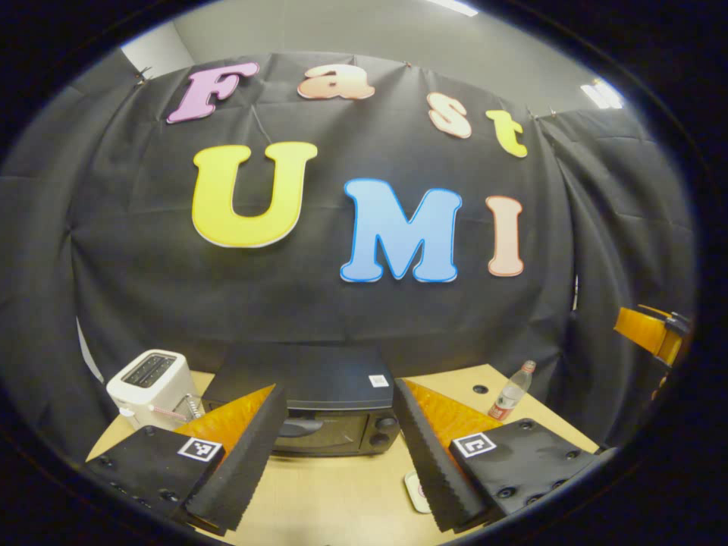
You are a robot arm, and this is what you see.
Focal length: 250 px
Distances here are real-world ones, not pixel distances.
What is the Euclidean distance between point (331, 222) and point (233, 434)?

59.5 centimetres

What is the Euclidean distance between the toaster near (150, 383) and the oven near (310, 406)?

34.1 centimetres

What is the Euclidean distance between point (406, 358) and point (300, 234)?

53.7 centimetres

